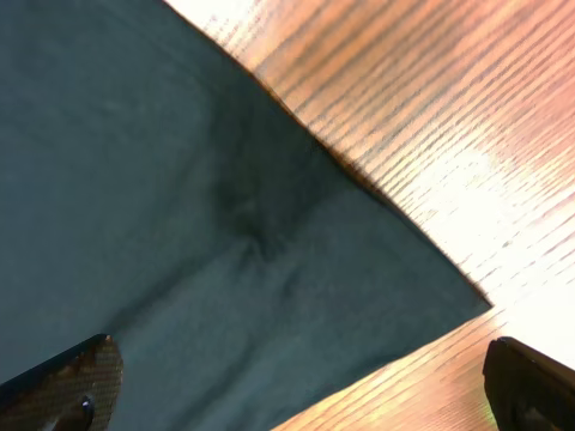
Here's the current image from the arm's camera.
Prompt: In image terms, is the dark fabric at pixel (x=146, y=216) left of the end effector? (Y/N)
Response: Y.

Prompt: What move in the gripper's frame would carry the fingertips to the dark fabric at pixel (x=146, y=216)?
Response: 3.5 in left, 0.8 in down and 4.9 in forward.

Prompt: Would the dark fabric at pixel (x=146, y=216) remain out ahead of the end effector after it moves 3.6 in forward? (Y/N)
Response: Y.

